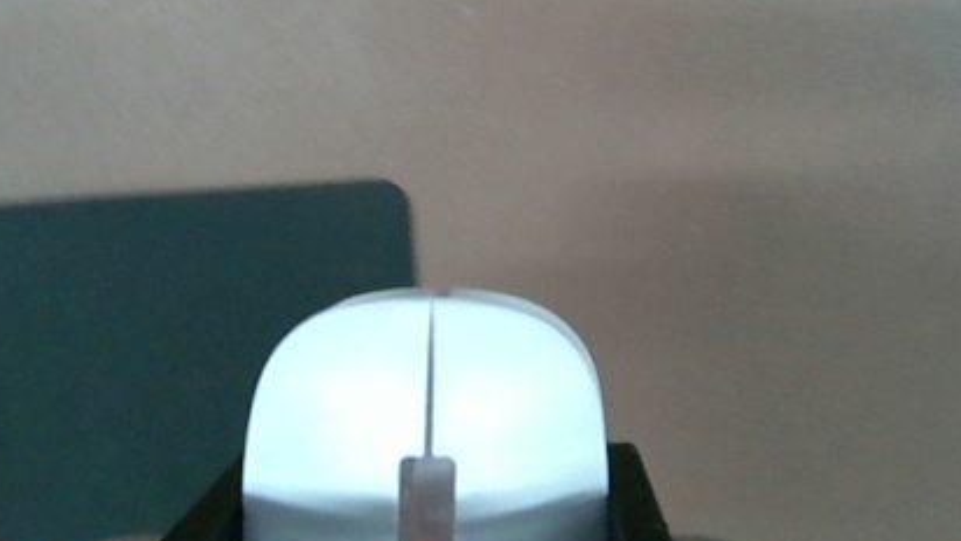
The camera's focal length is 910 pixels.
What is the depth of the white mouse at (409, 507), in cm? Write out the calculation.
True span: about 5.3 cm
Edge pixels: (246, 507), (605, 507)
Span in the image = 605 - 246 = 359 px
Depth = focal length * true span / span in the image = 910 * 5.3 / 359 = 13.4 cm
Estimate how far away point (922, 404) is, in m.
0.304
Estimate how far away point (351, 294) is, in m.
0.303
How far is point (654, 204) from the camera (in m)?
0.297
